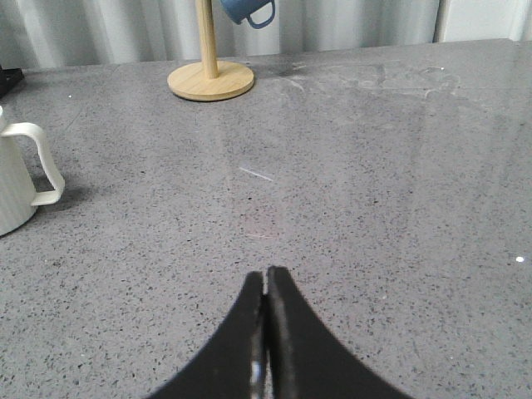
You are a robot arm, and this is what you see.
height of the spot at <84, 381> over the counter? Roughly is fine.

Measured up from the counter, the spot at <84, 381> is at 0 centimetres.

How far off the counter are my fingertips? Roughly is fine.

The fingertips are 13 centimetres off the counter.

